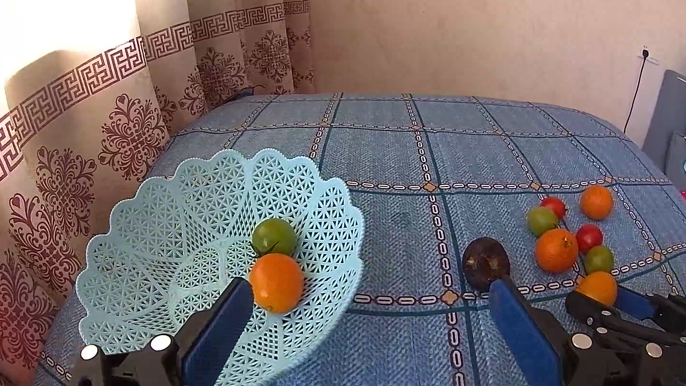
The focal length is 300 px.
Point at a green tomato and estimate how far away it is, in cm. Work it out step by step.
Pixel: (274, 237)
Opposite edges: (250, 238), (296, 236)
Size in pixels = √((296 − 250)² + (238 − 236)²) = 46 px
Actual size ≈ 3.4 cm
Distance from the camera = focal length × actual size ÷ size in pixels = 300 × 3.4 ÷ 46 = 22.2 cm
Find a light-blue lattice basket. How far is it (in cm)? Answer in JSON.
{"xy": [147, 267], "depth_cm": 18.9}
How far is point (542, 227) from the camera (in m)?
0.230
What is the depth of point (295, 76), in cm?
103.4
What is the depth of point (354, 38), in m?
0.984
